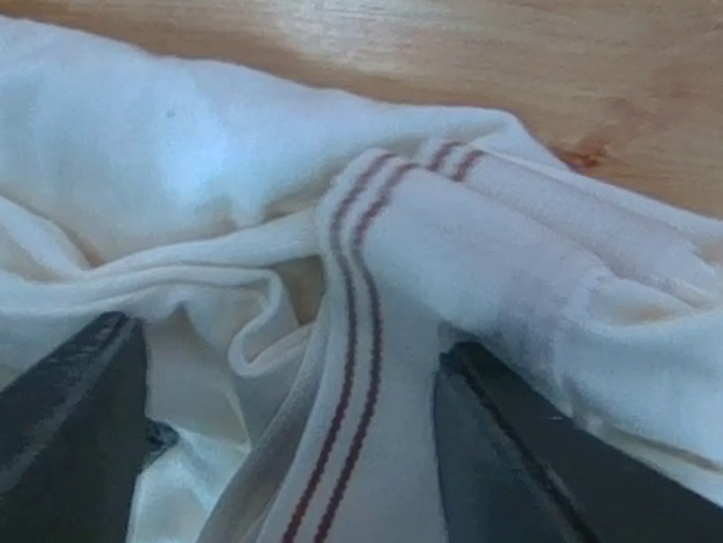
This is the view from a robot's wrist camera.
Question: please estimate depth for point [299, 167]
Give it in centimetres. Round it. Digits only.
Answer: 15

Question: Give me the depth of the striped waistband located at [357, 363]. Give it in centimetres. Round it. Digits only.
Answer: 14

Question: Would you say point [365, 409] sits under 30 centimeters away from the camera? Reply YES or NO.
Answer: YES

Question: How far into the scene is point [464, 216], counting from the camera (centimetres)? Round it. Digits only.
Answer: 14

